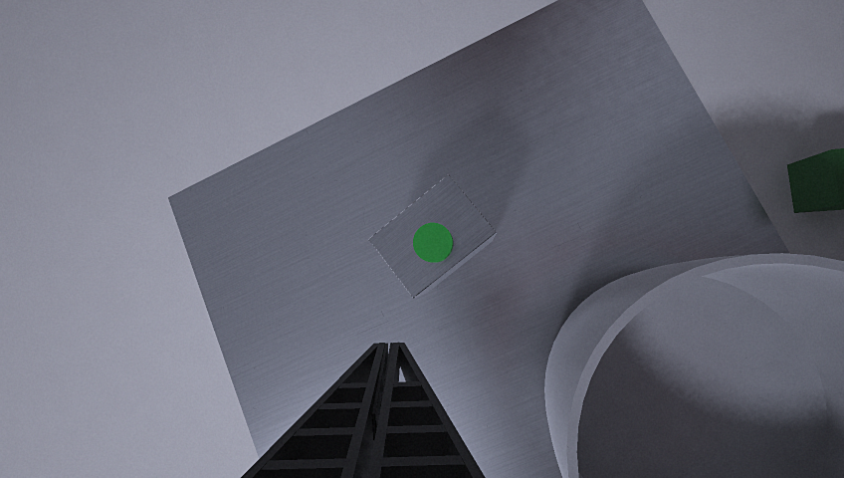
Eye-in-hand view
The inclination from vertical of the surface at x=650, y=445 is 90°.
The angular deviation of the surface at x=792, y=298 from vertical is 5°.
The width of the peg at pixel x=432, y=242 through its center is 2.4 centimetres.
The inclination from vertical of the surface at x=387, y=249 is 90°.
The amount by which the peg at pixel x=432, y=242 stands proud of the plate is 1.0 centimetres.
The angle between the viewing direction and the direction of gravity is 10°.
